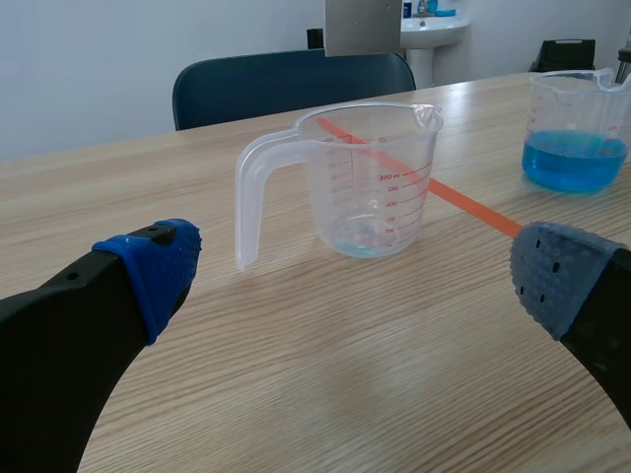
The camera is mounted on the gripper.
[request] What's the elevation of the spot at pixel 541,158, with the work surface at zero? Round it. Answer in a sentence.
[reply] It's 0.03 meters up.
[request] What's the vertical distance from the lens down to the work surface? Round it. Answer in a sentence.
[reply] The camera is at 0.16 meters.
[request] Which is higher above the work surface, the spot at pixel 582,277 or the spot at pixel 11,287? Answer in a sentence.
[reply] The spot at pixel 582,277 is higher.
